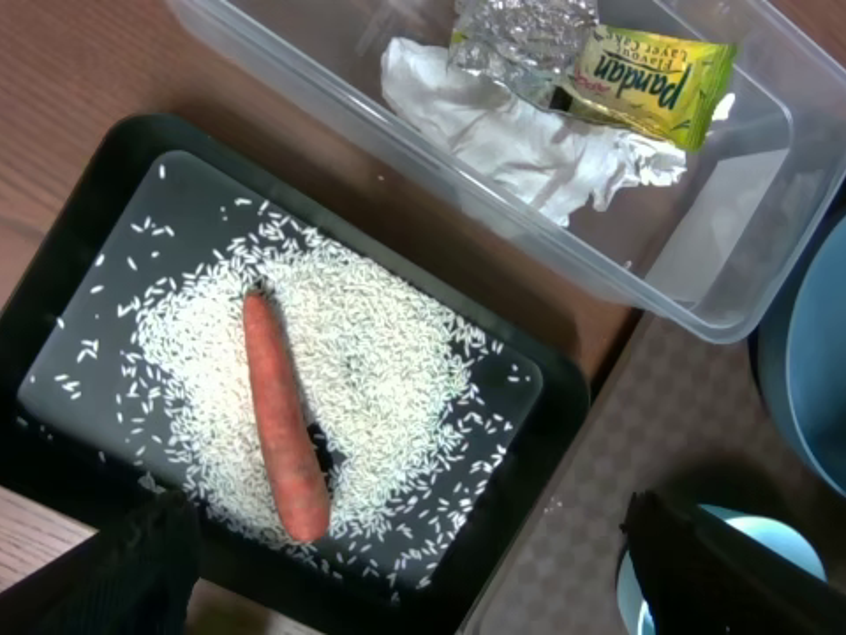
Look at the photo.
Operator: Work out how far the gripper fingertips are from the orange carrot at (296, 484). Use meters.
Robot: roughly 0.211 m
Operator: Which way, and how far, should the hand shift sideways to be centered on the black tray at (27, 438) in meters?
Robot: Maybe 0.196 m to the left.
Operator: How far away along the pointing direction is the black tray from the gripper fingertips in meters?
Robot: About 0.164 m, forward only.
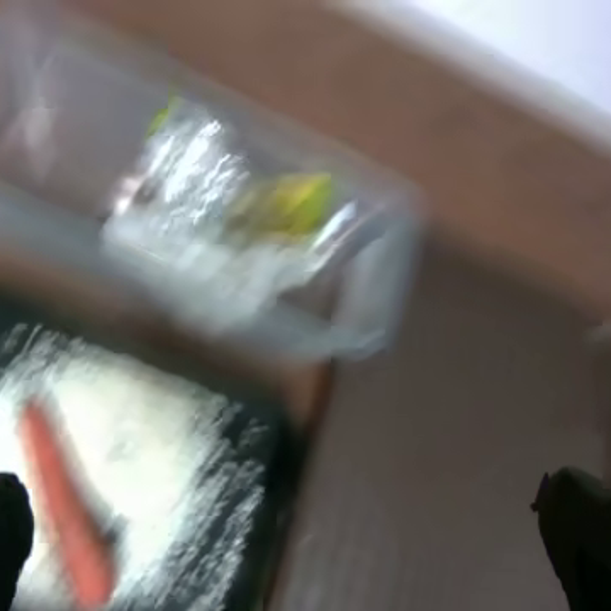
Operator: Work out how far the gripper fingertips are from the orange carrot. Use meters.
Robot: roughly 0.287 m
Operator: Which way, and how far, should the hand shift sideways to be centered on the black rice tray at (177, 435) in meters?
Robot: Maybe 0.073 m to the left.
Operator: How far away along the pointing direction is the black rice tray from the gripper fingertips in meters?
Robot: About 0.239 m, forward only.
